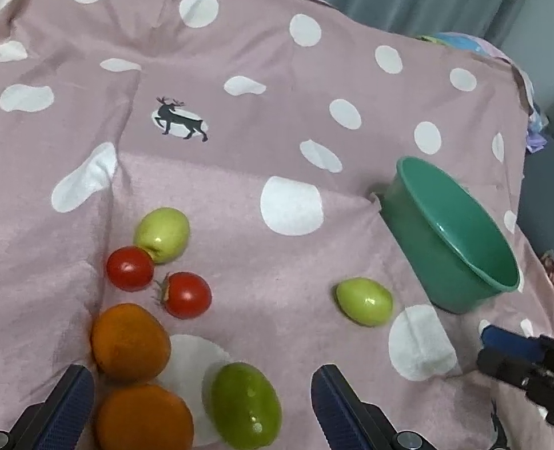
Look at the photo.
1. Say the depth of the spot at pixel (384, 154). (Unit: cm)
~61.8 centimetres
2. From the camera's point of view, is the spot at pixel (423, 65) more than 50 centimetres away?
yep
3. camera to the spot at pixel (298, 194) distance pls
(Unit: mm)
~339 millimetres
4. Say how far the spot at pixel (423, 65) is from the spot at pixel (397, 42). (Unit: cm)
~7.6 centimetres
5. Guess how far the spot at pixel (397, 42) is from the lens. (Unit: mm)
~686 millimetres
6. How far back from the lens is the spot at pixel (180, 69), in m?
~0.531 metres
